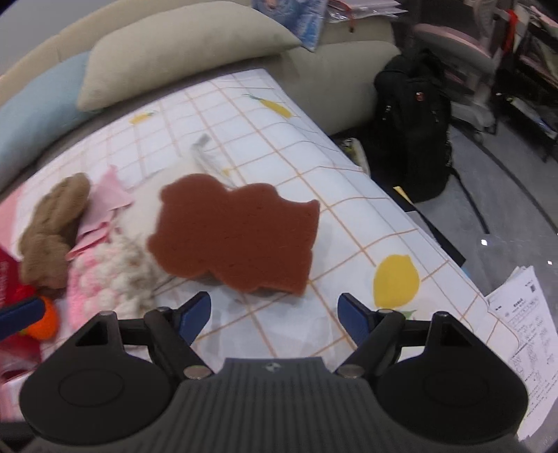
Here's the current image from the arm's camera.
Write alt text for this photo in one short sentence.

Black gripper jaws reach toward a brown, sponge-like object on a table with a lemon-patterned covering.

In this picture, how far from the camera is the flat brown sponge at pixel (237, 237)? (in inches)

7.0 in

I'd like the distance from the camera to the surface at (388, 245). (in inches)

8.4 in

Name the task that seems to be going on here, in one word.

Grasping

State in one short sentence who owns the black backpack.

I can't tell from the photo who owns the backpack.

At what distance from the camera does the black backpack at pixel (415, 139) appear? (in inches)

23.2 in

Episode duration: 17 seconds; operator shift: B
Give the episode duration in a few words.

17 seconds

